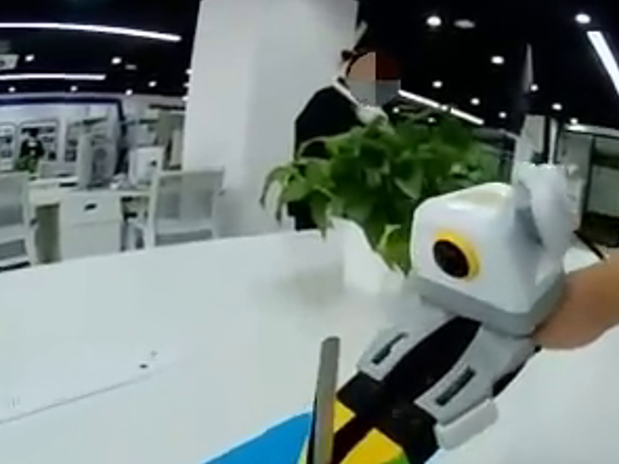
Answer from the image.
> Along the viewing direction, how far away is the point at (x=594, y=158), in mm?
about 4776 mm
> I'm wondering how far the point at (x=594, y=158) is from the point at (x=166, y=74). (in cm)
about 575.8 cm
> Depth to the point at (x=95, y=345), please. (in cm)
about 50.1 cm
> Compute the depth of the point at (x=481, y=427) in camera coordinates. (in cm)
about 18.7 cm
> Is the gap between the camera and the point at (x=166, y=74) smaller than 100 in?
no
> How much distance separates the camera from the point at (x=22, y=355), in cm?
about 44.9 cm
